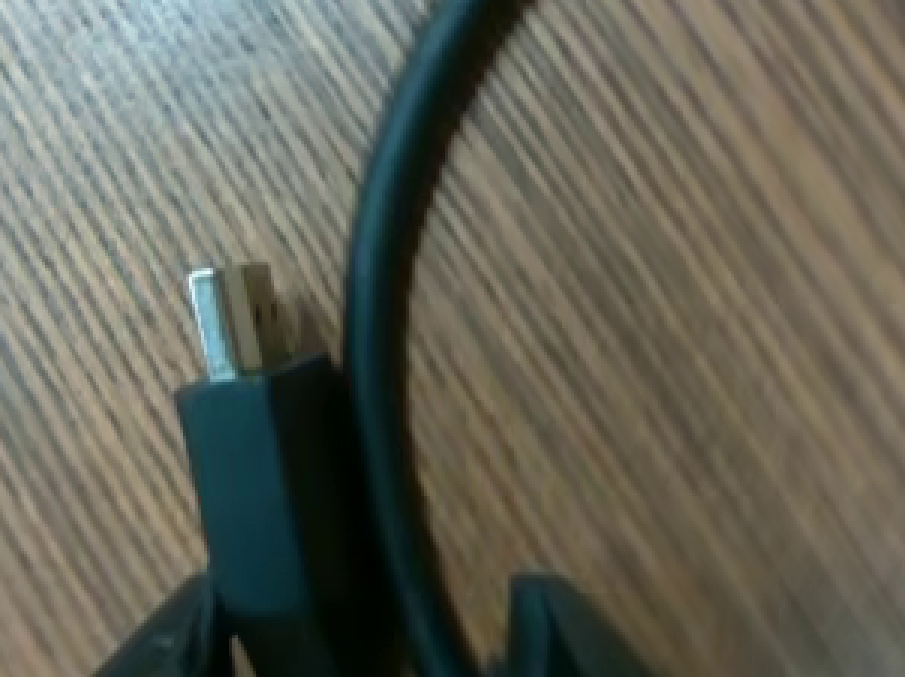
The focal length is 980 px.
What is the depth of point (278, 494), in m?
0.09
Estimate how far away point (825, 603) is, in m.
0.10
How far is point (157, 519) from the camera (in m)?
0.10
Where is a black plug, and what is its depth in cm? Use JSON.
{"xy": [263, 416], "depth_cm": 9.0}
